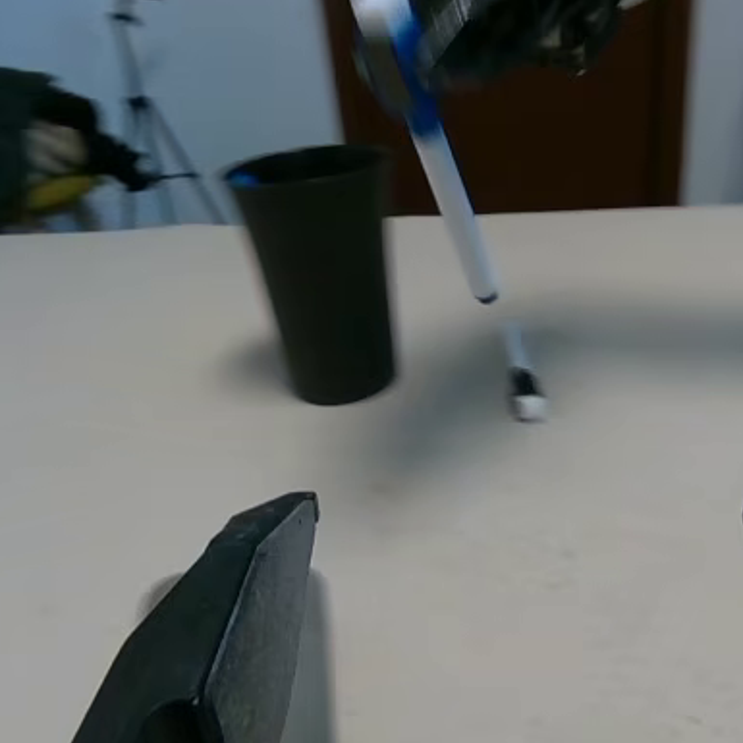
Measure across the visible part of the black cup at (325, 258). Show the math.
Actual size ≈ 13.2 cm
Edge pixels: (302, 150), (357, 401)
Size in pixels = √((357 − 302)² + (401 − 150)²) = 257 px
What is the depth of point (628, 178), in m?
1.916
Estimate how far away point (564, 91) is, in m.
1.831
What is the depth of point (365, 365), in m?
0.380
